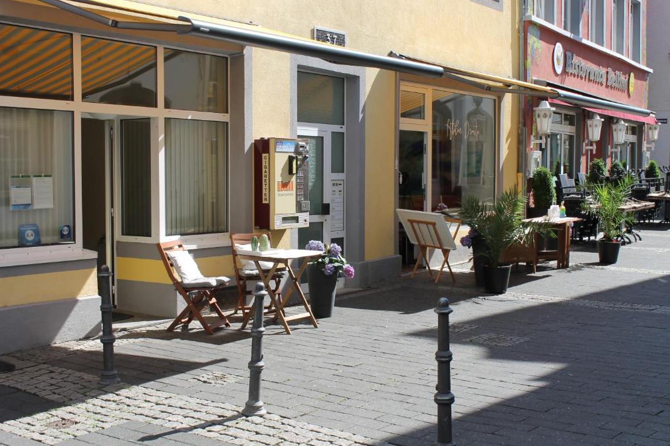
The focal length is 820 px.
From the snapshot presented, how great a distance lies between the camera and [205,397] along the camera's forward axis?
5824 mm

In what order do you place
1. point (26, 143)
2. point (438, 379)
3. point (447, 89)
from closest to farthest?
point (438, 379), point (26, 143), point (447, 89)

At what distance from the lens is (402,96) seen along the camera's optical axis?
40.5 feet

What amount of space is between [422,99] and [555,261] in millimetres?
3572

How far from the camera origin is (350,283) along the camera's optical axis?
440 inches

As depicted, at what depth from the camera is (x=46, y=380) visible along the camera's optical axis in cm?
631

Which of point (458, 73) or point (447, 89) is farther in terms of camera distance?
point (447, 89)

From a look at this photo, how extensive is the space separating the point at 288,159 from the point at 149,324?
7.97 feet

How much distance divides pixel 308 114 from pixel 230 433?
614 centimetres

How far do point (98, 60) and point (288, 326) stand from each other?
10.6ft

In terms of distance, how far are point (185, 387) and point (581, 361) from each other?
3260 mm

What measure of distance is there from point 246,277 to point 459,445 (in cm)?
410

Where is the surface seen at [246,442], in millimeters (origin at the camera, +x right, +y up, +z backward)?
(-523, -1303, -4884)

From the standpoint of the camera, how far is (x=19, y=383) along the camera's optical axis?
246 inches

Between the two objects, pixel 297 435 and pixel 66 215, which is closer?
pixel 297 435

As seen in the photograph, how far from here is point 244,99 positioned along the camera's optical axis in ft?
30.2

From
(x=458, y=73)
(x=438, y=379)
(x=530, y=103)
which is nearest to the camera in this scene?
(x=438, y=379)

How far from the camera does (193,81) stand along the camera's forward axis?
9.03 metres

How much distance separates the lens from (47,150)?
774 cm

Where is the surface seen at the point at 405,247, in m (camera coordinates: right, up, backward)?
(1.11, -0.39, -12.90)

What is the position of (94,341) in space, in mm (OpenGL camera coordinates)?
(-2242, -1104, -7658)

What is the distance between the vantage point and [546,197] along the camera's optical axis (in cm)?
1563
